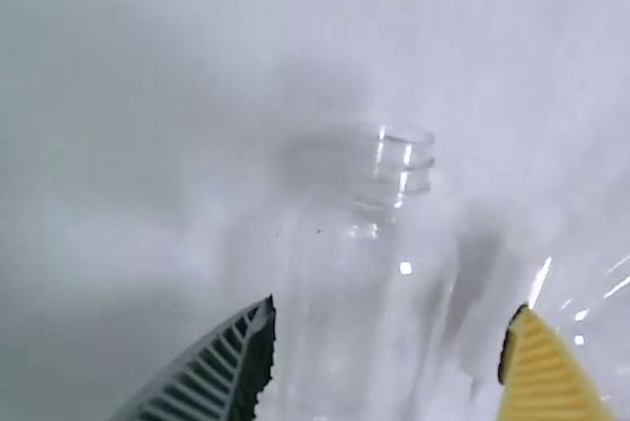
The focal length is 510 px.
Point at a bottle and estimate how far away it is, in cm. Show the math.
Location: (372, 277)
Edge pixels: (282, 303), (442, 334)
Size in pixels = sqrt((442 - 282)**2 + (334 - 303)**2) = 163 px
Physical size ~ 5.2 cm
Distance from the camera = focal length * physical size / size in pixels = 510 * 5.2 / 163 = 16.3 cm
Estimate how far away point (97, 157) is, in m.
0.139
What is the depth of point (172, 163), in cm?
14.0
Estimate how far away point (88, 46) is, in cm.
12.8
